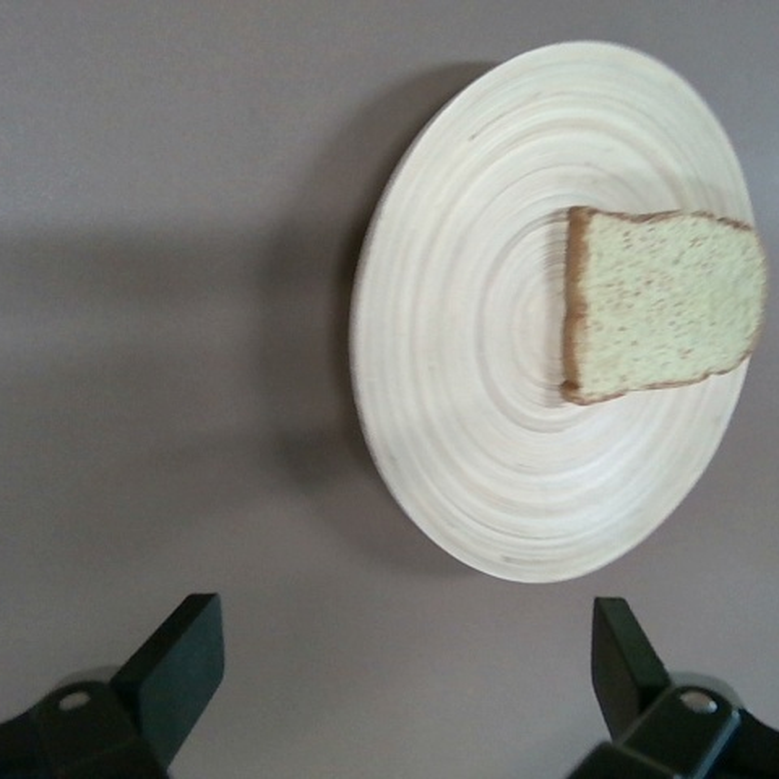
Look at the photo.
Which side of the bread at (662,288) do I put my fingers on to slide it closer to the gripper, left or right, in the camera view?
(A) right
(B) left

(A)

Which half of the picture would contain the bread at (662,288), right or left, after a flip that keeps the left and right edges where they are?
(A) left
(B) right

(B)

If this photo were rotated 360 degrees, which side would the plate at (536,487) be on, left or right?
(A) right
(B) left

(A)

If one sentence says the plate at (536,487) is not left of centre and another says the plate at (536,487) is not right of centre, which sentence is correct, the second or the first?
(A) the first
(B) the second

(A)

